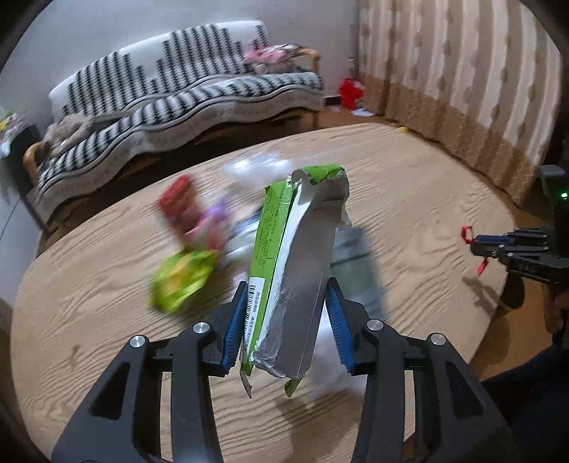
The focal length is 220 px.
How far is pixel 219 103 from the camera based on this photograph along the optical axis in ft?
2.69

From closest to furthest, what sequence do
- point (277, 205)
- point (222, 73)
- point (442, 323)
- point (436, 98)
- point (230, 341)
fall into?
point (230, 341) < point (277, 205) < point (442, 323) < point (222, 73) < point (436, 98)

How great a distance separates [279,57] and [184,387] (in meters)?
1.45

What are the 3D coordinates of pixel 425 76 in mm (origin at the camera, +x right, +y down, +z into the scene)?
(1243, -1373, 1277)

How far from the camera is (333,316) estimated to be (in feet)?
0.30

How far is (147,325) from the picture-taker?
0.20 m

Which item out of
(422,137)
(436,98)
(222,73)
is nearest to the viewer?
(222,73)

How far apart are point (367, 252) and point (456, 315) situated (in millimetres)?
153

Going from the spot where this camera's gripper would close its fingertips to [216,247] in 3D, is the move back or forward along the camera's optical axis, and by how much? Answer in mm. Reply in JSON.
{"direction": "forward", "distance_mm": 89}

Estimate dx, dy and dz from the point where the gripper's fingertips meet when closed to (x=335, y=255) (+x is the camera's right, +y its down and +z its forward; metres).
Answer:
(0.046, -0.012, 0.064)

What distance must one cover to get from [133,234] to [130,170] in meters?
0.67

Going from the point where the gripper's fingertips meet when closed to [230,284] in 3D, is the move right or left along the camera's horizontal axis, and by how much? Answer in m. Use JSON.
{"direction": "left", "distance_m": 0.061}

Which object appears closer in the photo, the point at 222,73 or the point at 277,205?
the point at 277,205

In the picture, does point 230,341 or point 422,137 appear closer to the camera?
point 230,341

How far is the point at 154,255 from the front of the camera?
10.34 inches

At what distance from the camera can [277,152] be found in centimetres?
43.6

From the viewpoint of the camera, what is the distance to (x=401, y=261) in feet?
0.82

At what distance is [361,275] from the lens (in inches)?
7.86

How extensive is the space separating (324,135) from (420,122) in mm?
1788

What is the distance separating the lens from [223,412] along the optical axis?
0.14 meters

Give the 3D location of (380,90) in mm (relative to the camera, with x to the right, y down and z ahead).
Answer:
(963, -1423, 1737)

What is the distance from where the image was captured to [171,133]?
76.8 centimetres

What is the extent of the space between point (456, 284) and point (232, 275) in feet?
0.96

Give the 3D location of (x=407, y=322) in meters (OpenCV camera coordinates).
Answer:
(0.133, 0.100, 0.196)

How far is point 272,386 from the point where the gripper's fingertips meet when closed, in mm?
113

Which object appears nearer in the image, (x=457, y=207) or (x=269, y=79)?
(x=457, y=207)

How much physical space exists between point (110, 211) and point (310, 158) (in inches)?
16.63
